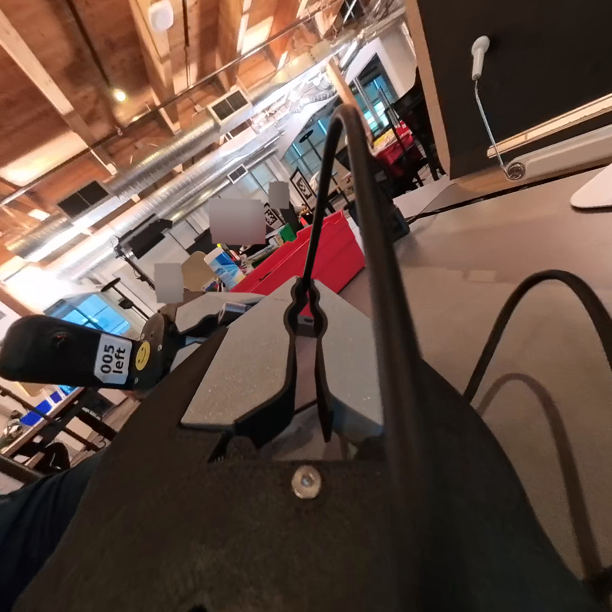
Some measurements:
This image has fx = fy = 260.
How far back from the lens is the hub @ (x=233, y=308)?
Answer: ~16.6 centimetres
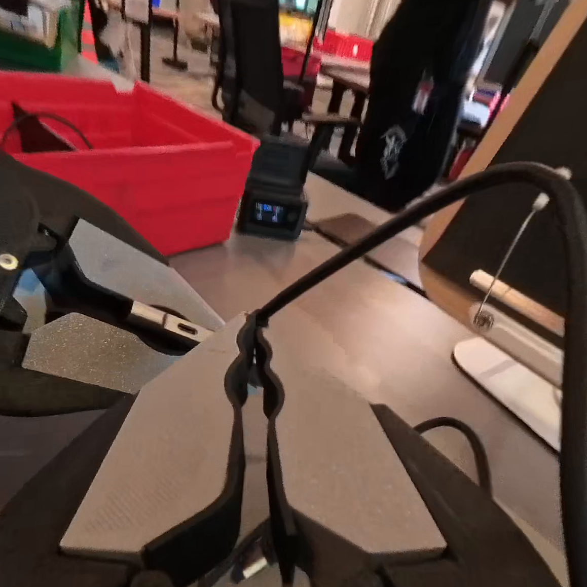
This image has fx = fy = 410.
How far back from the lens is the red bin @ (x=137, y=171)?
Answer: ~32.4 centimetres
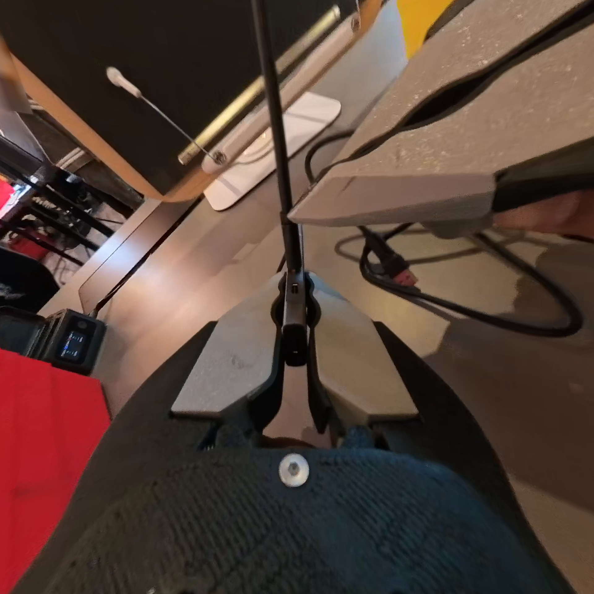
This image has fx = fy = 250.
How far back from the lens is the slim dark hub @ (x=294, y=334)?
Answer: ~8.8 centimetres
